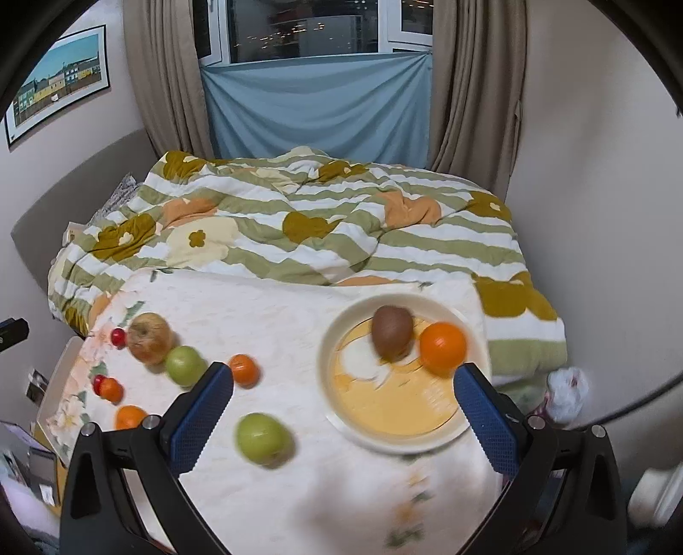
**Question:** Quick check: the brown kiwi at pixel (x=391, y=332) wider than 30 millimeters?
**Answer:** Yes

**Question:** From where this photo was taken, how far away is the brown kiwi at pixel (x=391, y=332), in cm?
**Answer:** 28.6 centimeters

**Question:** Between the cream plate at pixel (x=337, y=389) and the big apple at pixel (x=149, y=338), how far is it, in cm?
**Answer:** 24.8 centimeters

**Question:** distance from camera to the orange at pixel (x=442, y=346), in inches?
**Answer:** 10.4 inches

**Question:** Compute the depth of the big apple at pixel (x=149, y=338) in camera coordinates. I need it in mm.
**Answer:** 268 millimeters

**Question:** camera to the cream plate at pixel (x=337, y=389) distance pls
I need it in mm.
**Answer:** 278 millimeters

